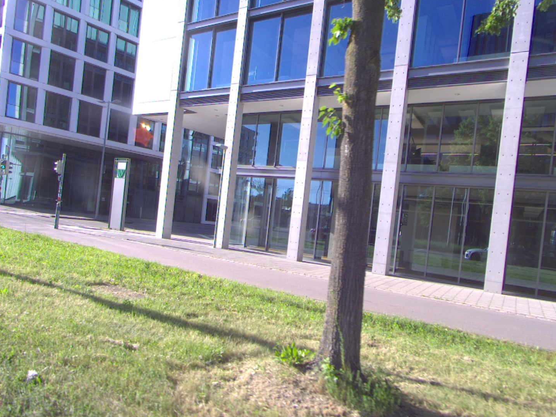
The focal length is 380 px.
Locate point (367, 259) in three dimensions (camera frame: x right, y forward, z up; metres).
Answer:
(0.76, 3.15, -0.41)

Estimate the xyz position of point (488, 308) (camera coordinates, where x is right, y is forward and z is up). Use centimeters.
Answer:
(523, 917, -239)

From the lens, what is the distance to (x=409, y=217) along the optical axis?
16.8 m

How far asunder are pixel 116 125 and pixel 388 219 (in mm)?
32693

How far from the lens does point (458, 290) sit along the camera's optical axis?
11517 mm

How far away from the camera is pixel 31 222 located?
21.5 meters

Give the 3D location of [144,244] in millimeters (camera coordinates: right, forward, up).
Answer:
(-5526, 16041, -1466)

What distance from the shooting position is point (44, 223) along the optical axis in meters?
21.8

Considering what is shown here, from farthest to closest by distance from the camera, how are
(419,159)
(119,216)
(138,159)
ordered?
(138,159) > (119,216) > (419,159)

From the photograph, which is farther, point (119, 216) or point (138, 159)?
point (138, 159)

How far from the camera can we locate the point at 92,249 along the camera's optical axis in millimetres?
12822

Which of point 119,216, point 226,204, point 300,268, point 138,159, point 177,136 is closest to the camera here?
point 300,268

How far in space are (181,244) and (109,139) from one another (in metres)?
24.6

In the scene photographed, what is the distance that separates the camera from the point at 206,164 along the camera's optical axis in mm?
50840

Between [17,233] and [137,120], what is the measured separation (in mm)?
26820

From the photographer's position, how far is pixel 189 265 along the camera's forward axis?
1176 centimetres

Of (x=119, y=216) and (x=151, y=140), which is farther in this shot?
(x=151, y=140)

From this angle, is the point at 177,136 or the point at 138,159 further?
the point at 138,159

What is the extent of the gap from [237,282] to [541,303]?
28.3 ft

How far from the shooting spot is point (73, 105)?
35400mm

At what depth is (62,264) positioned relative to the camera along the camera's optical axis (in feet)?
25.5

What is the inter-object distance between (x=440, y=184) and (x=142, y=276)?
11.6m

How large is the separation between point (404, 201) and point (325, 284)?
21.4 ft
